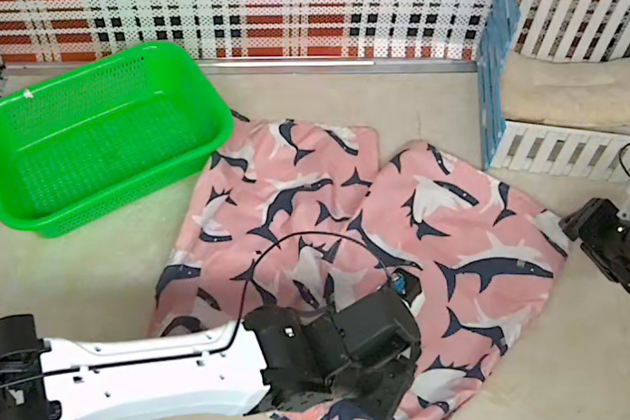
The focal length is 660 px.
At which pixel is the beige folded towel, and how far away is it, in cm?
(557, 94), 110.0 cm
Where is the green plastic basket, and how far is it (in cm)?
(71, 152), 111.0 cm
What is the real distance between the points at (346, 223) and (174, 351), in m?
0.509
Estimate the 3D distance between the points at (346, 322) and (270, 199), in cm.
45.9
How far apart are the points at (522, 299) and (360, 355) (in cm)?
41.3
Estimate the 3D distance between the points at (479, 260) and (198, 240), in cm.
41.4
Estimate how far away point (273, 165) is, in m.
1.096
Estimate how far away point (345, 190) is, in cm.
106.4
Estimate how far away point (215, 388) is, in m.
0.507
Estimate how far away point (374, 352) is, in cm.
59.9
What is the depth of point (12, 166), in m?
1.096
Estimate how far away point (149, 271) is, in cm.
97.9
